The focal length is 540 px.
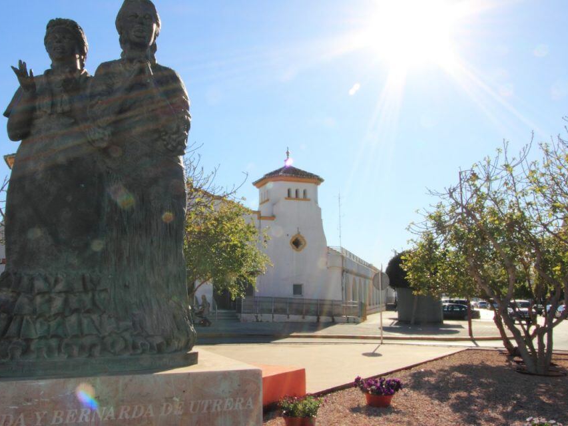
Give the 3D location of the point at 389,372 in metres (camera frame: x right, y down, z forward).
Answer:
(1.77, 2.70, 9.37)

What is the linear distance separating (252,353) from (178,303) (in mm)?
9366

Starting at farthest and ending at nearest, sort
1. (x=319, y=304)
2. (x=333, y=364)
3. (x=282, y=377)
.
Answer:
(x=319, y=304) → (x=333, y=364) → (x=282, y=377)

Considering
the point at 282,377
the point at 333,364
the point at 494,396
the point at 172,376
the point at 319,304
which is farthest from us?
the point at 319,304

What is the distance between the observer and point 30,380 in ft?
8.59

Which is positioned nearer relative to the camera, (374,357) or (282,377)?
(282,377)

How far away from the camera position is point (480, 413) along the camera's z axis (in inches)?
275

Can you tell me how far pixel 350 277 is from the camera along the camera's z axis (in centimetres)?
3740

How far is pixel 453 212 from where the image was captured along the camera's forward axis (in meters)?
11.6

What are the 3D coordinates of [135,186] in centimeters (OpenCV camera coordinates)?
(-98, -18, 354)

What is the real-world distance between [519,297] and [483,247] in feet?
190

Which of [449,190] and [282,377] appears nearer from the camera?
[282,377]

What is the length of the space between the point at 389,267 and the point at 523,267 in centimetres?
1948

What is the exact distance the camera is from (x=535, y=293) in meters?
12.7

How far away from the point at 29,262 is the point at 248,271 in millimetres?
19880

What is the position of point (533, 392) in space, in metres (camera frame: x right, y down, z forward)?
(3.72, 2.68, 8.42)

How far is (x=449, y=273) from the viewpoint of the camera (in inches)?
499

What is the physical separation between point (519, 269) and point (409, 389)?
18.8ft

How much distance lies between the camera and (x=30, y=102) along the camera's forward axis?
3.53 metres

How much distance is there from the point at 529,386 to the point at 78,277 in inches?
316

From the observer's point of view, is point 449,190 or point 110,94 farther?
point 449,190

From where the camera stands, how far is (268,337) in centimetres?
1915

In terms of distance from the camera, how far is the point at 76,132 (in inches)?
136
